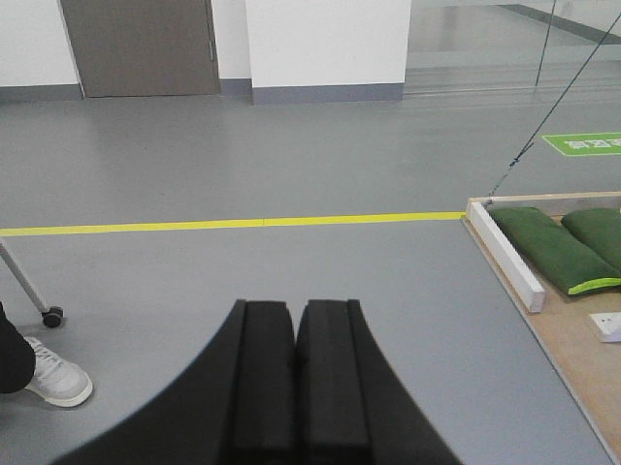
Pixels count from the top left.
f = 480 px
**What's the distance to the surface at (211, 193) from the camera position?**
around 205 cm

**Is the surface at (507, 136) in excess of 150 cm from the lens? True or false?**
true

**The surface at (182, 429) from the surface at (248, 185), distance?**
around 204 cm

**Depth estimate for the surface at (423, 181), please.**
around 208 cm

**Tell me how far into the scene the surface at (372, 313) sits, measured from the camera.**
around 138 cm

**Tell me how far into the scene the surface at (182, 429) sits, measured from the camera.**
around 8 cm

